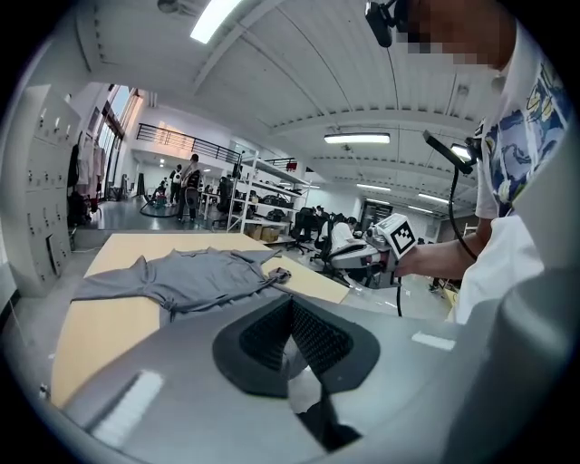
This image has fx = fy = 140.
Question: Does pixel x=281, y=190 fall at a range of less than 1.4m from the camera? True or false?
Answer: False.

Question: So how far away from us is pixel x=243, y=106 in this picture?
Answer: Roughly 2.10m.

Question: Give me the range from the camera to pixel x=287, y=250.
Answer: Roughly 3.40m.

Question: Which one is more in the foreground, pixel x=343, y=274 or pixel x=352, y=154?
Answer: Pixel x=343, y=274.

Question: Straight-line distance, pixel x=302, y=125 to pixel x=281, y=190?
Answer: Roughly 1.44m.

